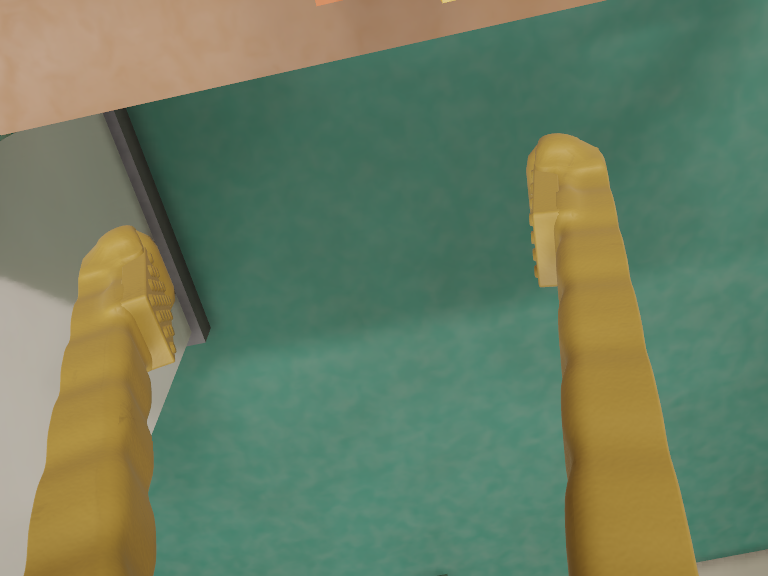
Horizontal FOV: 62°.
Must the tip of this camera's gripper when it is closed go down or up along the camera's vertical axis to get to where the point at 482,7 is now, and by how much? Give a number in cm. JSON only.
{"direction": "up", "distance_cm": 18.5}

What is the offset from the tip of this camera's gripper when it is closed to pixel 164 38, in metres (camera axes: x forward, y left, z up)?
(0.290, 0.147, 0.162)

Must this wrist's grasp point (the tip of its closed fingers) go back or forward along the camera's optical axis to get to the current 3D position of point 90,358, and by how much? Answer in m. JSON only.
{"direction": "back", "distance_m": 0.053}

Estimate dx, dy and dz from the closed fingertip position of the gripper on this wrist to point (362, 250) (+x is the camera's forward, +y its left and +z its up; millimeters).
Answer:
(1164, 34, 60)

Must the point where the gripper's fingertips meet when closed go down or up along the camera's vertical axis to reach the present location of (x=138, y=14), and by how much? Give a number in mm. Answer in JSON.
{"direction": "up", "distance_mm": 175}

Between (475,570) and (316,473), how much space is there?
57.6 cm

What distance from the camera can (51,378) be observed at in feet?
2.642

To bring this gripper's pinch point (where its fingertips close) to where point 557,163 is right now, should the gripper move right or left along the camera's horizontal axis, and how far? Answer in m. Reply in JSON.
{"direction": "right", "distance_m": 0.051}

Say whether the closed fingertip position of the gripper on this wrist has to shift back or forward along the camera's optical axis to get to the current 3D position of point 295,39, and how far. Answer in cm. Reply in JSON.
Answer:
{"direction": "forward", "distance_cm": 29.6}

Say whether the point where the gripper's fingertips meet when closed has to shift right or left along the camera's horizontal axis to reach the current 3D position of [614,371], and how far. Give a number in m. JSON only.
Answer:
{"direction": "right", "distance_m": 0.042}

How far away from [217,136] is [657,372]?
1.123 meters

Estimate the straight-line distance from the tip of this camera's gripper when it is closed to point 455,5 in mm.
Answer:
351

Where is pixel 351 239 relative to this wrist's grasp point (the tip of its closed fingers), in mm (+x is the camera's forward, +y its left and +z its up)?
(1151, 56, 82)

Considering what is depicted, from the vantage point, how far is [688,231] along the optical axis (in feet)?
4.465

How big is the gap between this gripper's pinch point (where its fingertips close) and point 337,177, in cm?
111.0

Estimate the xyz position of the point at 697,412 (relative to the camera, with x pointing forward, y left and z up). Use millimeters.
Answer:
(1592, -775, -308)

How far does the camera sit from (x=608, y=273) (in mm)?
111

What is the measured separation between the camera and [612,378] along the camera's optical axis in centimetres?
8.6

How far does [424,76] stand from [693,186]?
0.601 m

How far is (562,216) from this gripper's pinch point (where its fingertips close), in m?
0.063
